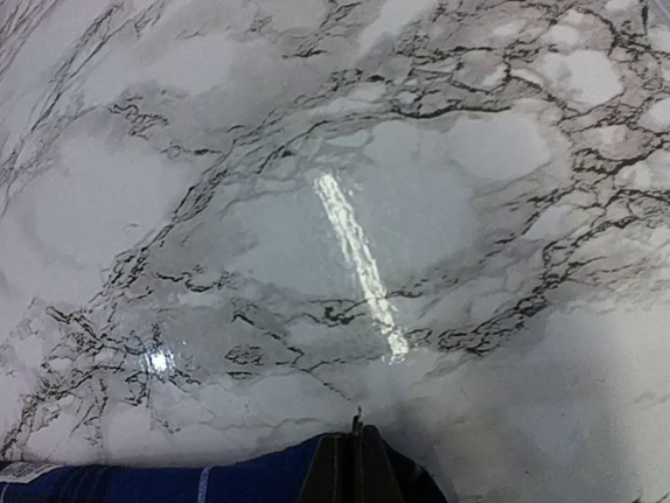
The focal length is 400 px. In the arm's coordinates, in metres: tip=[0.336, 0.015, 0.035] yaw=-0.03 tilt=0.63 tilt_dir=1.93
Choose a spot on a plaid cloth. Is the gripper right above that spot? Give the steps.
Plaid cloth: pixel (252, 495)
Going straight down, the gripper lands at: (358, 420)
Error right in the picture: about -0.024 m
Error up in the picture: about -0.017 m
Picture right, in the arm's axes = (cos(yaw), sin(yaw)) = (cos(-0.03), sin(-0.03)) = (1.000, -0.030)
Picture up, in the arm's axes = (-sin(yaw), cos(yaw)) = (0.030, 1.000)
Move = error right * picture right + error up * picture up = -0.024 * (1.000, -0.030) + (-0.017) * (0.030, 1.000) = (-0.025, -0.016) m
New position = tip + move = (0.336, 0.015) + (-0.025, -0.016) = (0.311, -0.001) m
Distance to move = sqrt((-0.025)^2 + (-0.016)^2) = 0.030 m
Lined up (within 0.02 m)? 0.030 >= 0.02, so no
